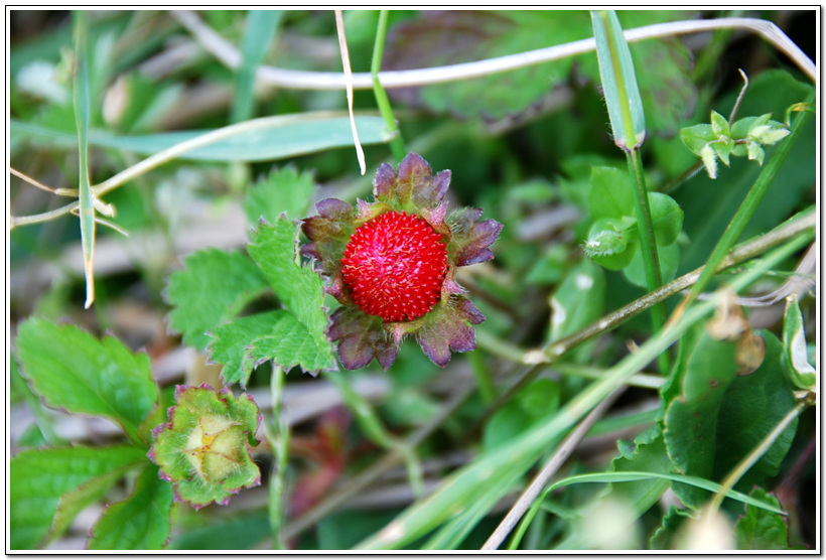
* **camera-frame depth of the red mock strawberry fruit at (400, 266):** 11.5 cm.
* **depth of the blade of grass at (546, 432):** 10.2 cm.
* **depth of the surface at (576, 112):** 17.4 cm.
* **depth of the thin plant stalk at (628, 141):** 12.0 cm.
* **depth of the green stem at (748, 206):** 12.2 cm.
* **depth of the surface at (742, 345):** 11.4 cm.
